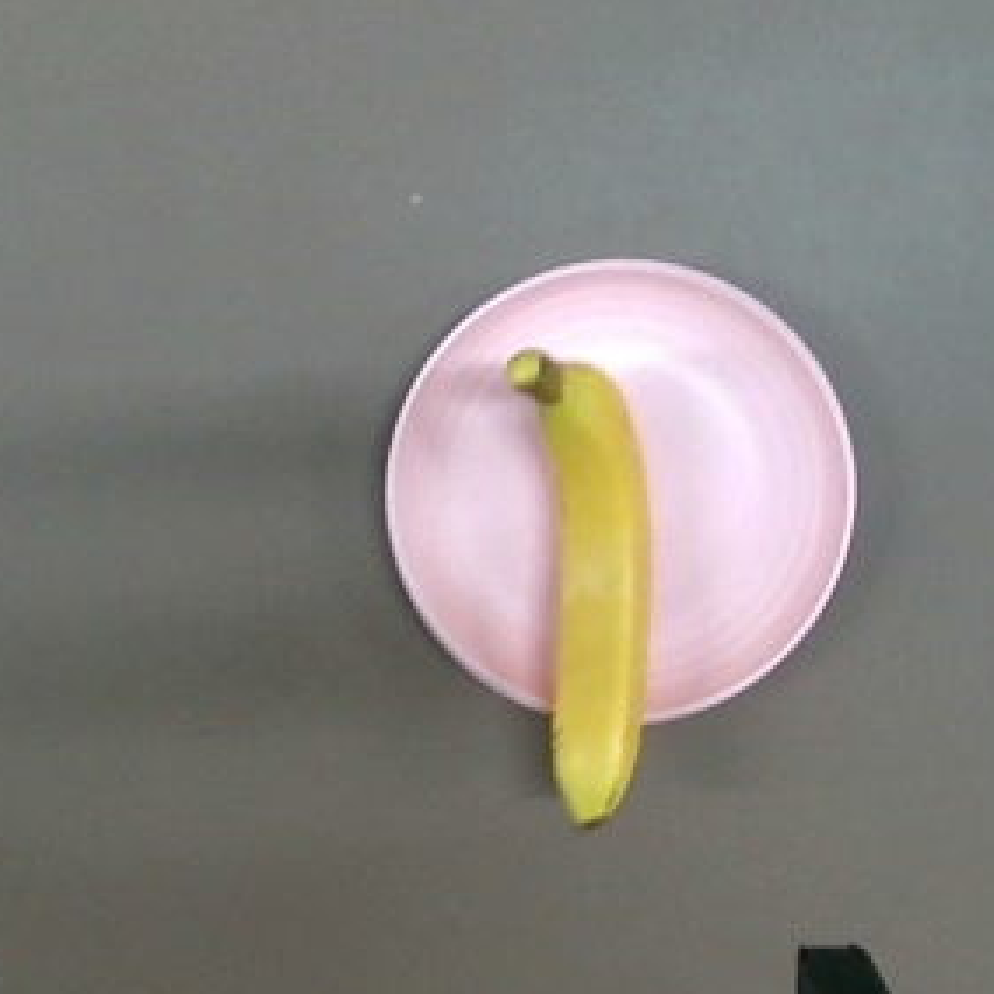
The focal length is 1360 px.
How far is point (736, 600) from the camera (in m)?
0.584
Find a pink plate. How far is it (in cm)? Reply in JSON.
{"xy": [747, 446], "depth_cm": 57.7}
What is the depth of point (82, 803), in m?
0.634
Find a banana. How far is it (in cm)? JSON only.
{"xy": [586, 411], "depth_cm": 53.0}
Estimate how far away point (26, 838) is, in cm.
63.8
